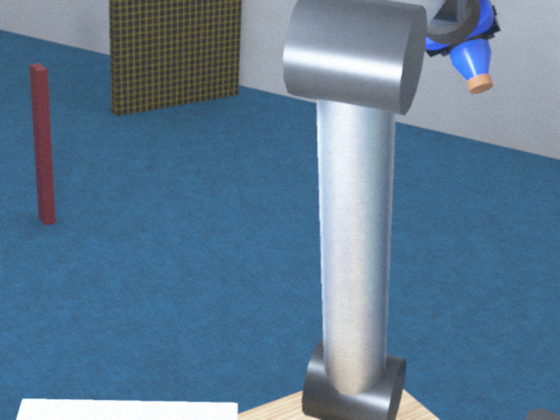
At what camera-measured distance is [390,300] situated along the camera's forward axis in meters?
2.611

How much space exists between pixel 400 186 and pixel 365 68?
2.552 meters

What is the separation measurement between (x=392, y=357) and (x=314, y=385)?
3.27 inches

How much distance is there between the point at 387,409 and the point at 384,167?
28.6 cm

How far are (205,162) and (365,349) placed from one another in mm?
2429

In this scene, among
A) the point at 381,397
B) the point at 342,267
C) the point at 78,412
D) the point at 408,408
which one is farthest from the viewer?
the point at 408,408

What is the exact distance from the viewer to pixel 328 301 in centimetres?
89.7

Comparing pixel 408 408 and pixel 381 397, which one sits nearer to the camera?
pixel 381 397

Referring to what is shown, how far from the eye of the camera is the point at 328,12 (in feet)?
2.327

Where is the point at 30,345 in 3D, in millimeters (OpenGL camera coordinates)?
(-582, -315, -2349)

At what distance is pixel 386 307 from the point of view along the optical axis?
91.2 centimetres

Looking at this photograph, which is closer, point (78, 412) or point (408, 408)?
point (78, 412)

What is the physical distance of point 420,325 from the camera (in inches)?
98.91

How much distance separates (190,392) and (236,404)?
4.756 feet

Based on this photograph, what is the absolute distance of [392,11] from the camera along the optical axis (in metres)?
0.703

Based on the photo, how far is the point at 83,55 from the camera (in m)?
4.204

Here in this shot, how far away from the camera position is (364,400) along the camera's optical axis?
969 mm

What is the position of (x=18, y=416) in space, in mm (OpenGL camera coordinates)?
(-201, -159, -776)

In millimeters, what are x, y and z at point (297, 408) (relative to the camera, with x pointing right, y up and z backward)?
(21, -228, -1160)

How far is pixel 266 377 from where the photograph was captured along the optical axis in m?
2.287

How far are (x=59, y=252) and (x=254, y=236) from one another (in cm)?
54.6

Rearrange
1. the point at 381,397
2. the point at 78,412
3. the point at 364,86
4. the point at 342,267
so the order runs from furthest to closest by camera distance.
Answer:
the point at 381,397
the point at 342,267
the point at 78,412
the point at 364,86

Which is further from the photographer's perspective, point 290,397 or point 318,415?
point 290,397
